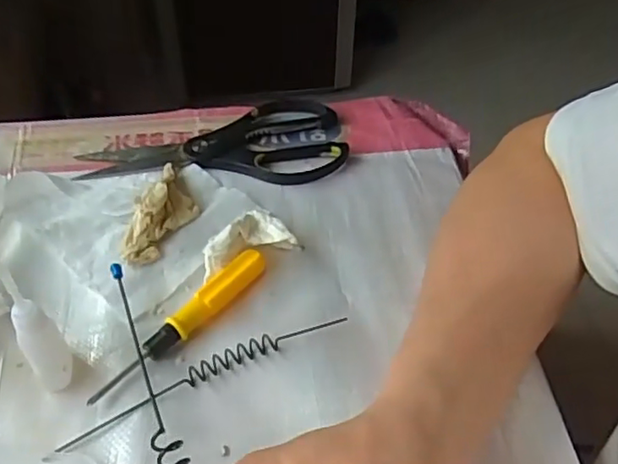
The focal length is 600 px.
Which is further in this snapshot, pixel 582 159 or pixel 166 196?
pixel 166 196

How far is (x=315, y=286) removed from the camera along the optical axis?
40.7 centimetres

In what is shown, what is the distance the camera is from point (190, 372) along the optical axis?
354mm

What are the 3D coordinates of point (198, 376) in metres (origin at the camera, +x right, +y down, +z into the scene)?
(-0.066, 0.086, 0.353)

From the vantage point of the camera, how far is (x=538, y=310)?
0.348 metres

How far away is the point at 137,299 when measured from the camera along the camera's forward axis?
39.5 centimetres

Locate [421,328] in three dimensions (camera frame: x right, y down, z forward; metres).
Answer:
(0.055, 0.048, 0.307)

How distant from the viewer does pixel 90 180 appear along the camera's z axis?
47.6 centimetres

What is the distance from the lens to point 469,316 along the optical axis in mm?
309

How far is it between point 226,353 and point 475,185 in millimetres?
184

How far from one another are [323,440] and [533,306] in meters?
0.158

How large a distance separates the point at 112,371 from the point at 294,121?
0.890 feet

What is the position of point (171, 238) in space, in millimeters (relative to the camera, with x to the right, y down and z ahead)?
(-101, 5, 433)

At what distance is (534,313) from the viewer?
346 millimetres

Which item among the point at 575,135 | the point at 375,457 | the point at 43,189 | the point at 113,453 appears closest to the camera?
the point at 375,457

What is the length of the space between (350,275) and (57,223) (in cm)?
21.8

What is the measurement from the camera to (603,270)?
34.3 centimetres

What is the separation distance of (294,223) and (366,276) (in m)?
0.070

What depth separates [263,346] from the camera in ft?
1.203

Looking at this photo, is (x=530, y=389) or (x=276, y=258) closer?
(x=530, y=389)

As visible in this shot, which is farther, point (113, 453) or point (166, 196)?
point (166, 196)

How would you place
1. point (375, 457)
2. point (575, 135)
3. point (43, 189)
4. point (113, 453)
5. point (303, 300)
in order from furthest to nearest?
point (43, 189)
point (303, 300)
point (575, 135)
point (113, 453)
point (375, 457)

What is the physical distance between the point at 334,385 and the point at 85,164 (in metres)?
0.287
